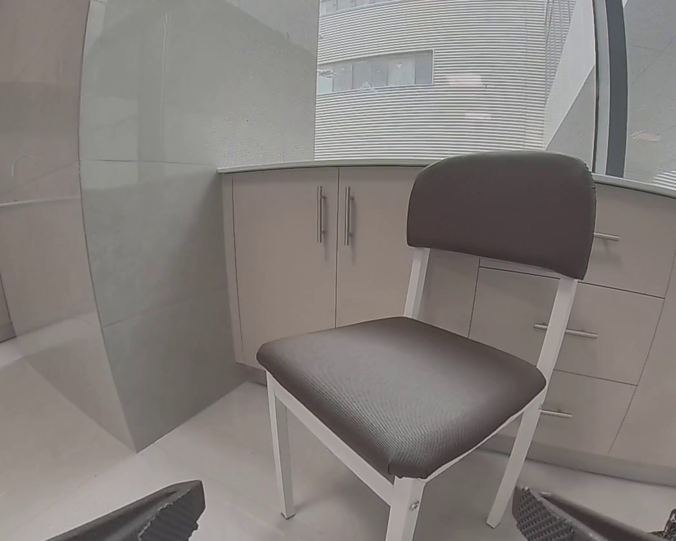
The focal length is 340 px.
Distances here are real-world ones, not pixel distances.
dist point (x=378, y=41) to point (x=629, y=430) - 175.6 cm
sensor-to-point (x=444, y=130) distance - 136.2 cm
est. distance point (x=471, y=208) to point (x=580, y=463) - 81.1 cm
point (x=444, y=130) to point (x=412, y=163) dist - 73.6 cm
deeper object, point (x=471, y=208) vs point (x=378, y=41) - point (x=378, y=41)
estimated depth of point (x=510, y=385) - 44.4 cm
point (x=412, y=163) distance from lens - 77.7 cm
